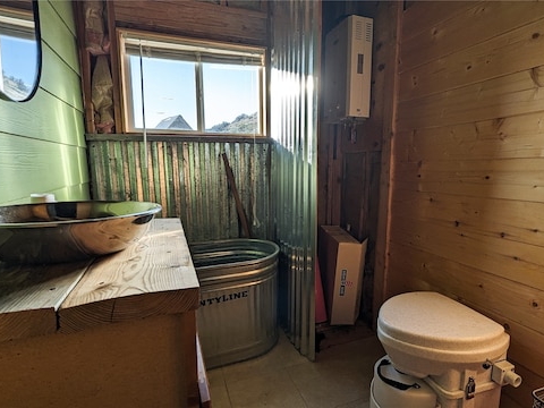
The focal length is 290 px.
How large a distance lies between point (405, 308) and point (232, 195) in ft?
4.67

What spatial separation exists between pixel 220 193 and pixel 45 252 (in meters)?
1.65

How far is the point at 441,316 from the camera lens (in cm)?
119

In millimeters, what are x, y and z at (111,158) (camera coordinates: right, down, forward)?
(-1075, -310, 2016)

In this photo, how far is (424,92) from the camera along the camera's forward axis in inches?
64.0

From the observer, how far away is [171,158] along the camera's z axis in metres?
2.11

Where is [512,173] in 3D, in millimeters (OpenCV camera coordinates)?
(1033, -129, 1205)

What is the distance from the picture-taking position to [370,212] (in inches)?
84.1

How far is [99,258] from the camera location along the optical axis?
26.9 inches

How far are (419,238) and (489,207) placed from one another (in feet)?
1.49

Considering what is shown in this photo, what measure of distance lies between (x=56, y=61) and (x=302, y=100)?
1241 mm

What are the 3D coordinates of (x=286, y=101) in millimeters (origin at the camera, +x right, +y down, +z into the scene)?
(99, -688, 1954)

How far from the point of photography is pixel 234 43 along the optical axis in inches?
85.8

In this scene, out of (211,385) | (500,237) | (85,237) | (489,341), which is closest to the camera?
(85,237)

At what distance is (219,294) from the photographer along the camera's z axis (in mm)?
1739

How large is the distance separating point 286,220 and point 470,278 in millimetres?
1137

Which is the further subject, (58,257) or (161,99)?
(161,99)

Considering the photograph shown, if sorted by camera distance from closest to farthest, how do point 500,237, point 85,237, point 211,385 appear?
point 85,237 < point 500,237 < point 211,385

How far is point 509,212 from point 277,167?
144 cm

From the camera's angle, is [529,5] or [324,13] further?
[324,13]

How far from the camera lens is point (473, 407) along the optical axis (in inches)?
42.5

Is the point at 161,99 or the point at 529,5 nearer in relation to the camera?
the point at 529,5

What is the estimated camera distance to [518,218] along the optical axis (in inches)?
47.0
